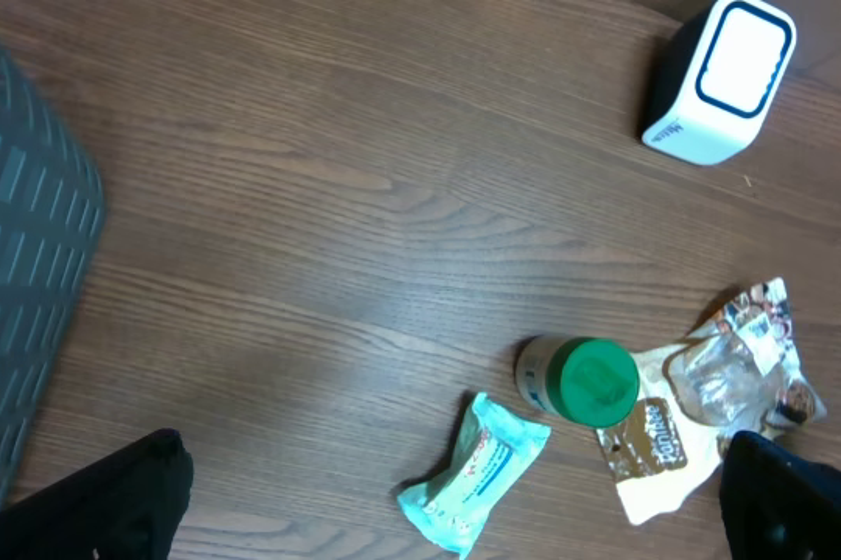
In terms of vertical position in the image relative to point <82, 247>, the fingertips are further down.
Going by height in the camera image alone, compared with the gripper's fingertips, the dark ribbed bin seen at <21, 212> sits higher.
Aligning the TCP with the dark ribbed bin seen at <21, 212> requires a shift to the left.
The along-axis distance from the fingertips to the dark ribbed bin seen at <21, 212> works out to 17.0 cm.
